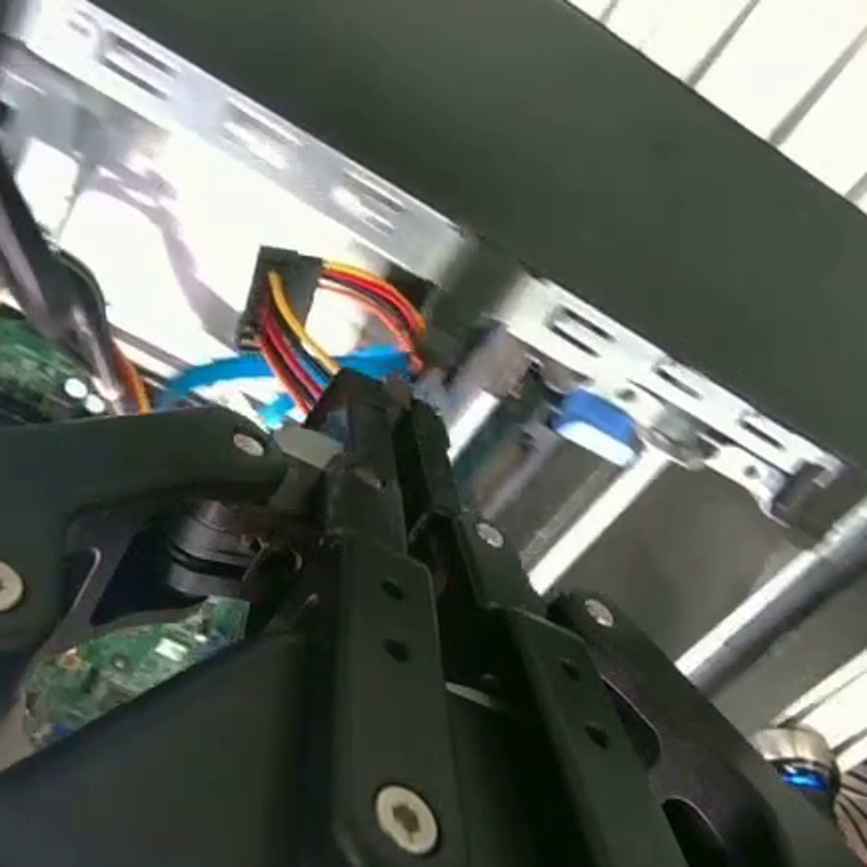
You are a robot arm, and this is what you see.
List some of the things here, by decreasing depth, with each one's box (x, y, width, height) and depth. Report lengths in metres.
green circuit board: [26, 599, 222, 148], 0.432 m
black cable: [56, 250, 86, 164], 0.255 m
blue cable: [158, 346, 252, 62], 0.224 m

